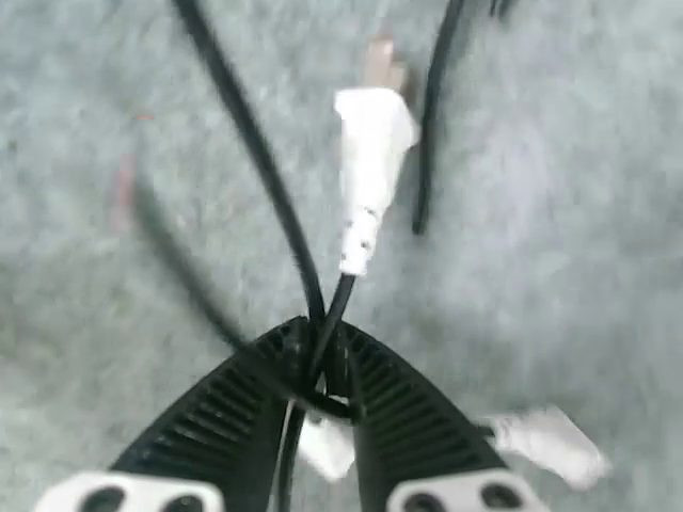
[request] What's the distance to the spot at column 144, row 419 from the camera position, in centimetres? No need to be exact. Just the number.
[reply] 19
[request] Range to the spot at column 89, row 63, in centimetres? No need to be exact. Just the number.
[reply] 13
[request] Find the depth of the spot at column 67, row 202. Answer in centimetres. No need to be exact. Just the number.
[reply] 15
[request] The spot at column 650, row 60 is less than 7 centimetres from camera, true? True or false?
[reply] False
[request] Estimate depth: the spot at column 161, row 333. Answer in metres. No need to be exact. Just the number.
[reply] 0.17
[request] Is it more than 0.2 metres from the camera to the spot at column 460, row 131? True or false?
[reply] False
